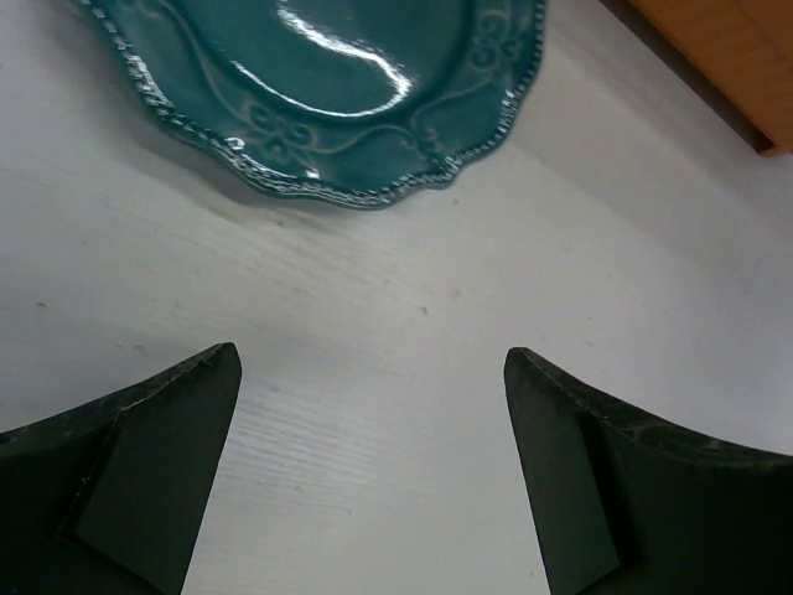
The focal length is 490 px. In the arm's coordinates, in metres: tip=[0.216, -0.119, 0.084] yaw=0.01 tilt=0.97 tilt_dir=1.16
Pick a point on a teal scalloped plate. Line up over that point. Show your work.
Teal scalloped plate: at (356, 104)
Where the gripper would land: (296, 337)
Error right in the image ≈ 0.023 m
Error up in the image ≈ 0.098 m
Image right, in the arm's axes = (cos(yaw), sin(yaw)) = (cos(0.01), sin(0.01)) = (1.000, 0.010)
Image up, in the arm's axes = (-sin(yaw), cos(yaw)) = (-0.010, 1.000)
Move = error right × image right + error up × image up = 0.023 × (1.000, 0.010) + 0.098 × (-0.010, 1.000) = (0.022, 0.098) m
Target = tip + move = (0.216, -0.119) + (0.022, 0.098) = (0.238, -0.021) m
Length of the move = √(0.022² + 0.098²) = 0.100 m
Lined up before moving (within 0.02 m)? 0.100 ≥ 0.02, so no
